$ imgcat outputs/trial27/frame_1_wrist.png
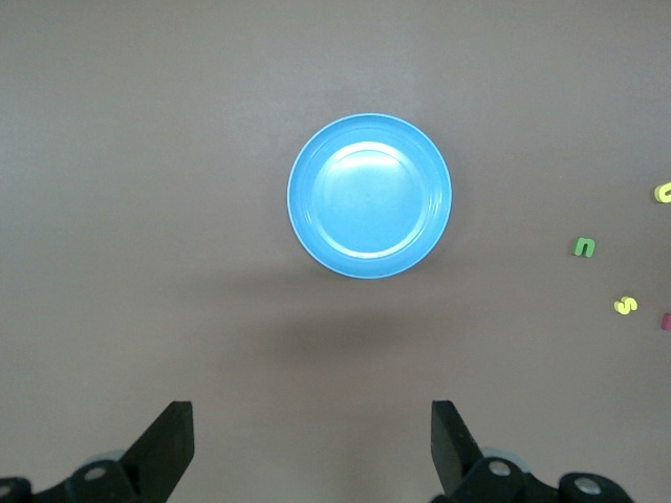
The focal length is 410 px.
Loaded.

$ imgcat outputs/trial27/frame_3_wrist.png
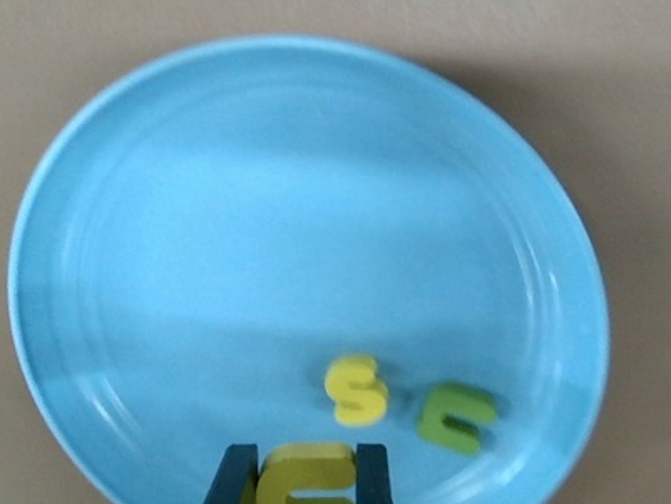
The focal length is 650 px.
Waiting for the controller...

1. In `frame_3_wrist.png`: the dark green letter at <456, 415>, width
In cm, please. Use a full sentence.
Measured across, the dark green letter at <456, 415> comes to 2.5 centimeters.
